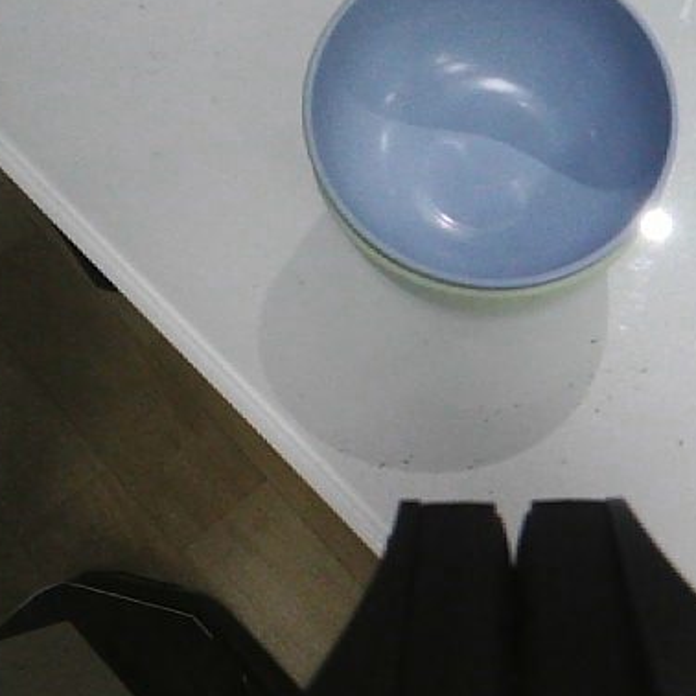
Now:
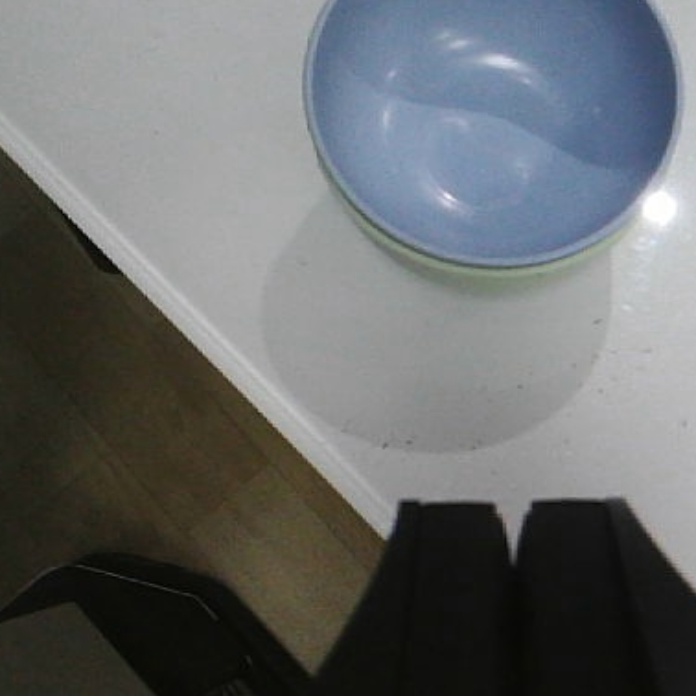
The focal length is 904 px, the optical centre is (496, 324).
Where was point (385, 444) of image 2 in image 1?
[383, 464]
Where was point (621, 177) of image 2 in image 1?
[618, 198]
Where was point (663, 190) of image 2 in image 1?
[659, 211]
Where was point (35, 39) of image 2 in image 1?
[37, 61]
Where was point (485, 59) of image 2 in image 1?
[482, 83]
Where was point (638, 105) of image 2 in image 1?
[633, 128]
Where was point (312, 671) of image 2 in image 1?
[307, 685]
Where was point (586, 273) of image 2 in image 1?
[583, 293]
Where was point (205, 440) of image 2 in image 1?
[201, 458]
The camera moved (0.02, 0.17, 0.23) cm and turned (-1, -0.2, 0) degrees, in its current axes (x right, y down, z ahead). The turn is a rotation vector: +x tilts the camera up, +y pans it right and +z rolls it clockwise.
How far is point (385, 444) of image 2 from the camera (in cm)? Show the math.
In image 1: (383, 464)
Lens distortion: small
Corrected for the turn = (383, 464) rotated by (1, 0.2, 0) degrees = (386, 448)
Parallax in y = 448 - 444 = 4 px, too small to triangulate
Estimated depth ~ 34.5 cm
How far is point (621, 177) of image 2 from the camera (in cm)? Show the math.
In image 1: (618, 198)
Lens distortion: small
Corrected for the turn = (618, 198) rotated by (1, 0.2, 0) degrees = (622, 182)
Parallax in y = 182 - 177 = 5 px, too small to triangulate
Estimated depth ~ 34.8 cm
